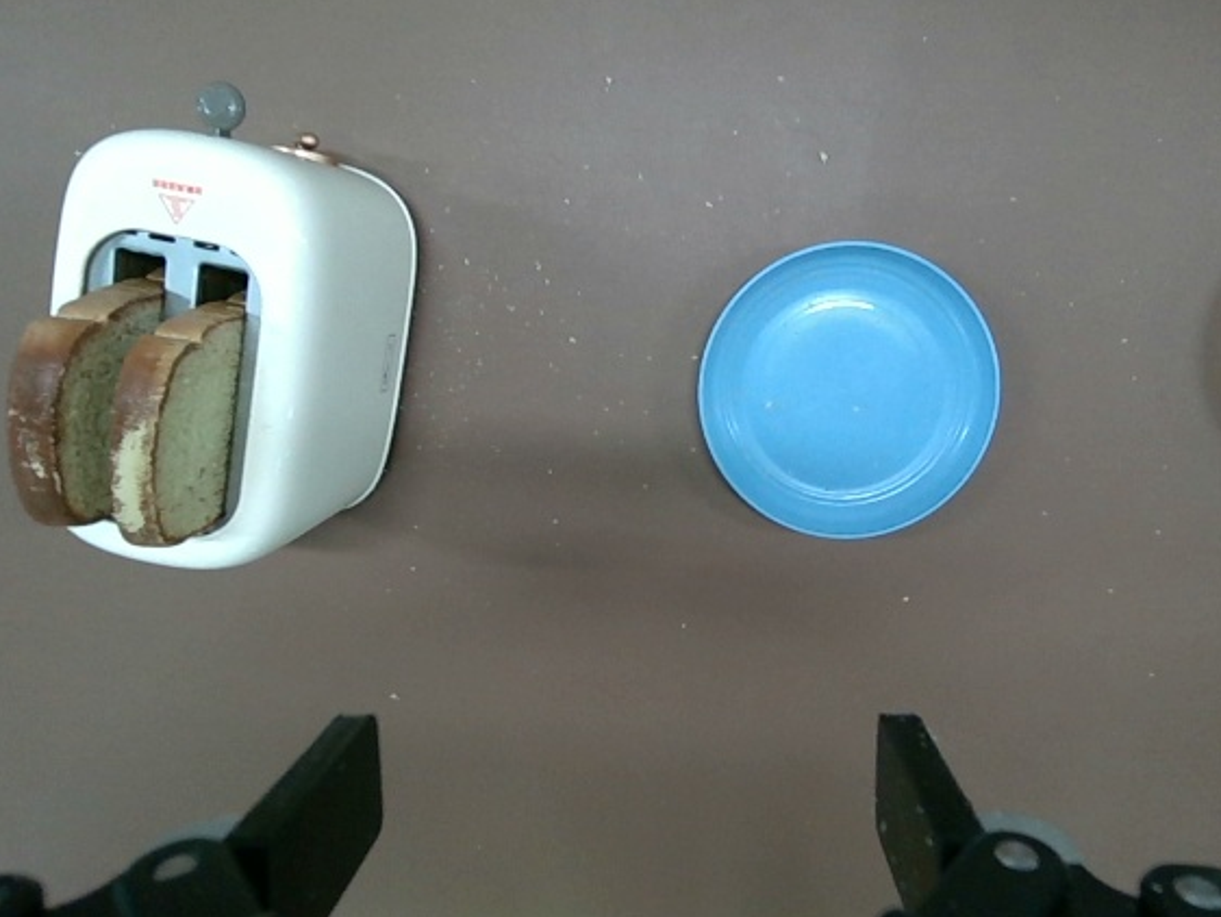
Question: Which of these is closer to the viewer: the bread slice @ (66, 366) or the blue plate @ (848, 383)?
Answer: the bread slice

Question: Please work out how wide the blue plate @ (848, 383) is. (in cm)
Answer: 19.9 cm

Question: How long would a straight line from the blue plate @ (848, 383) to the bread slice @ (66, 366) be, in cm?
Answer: 43.2 cm

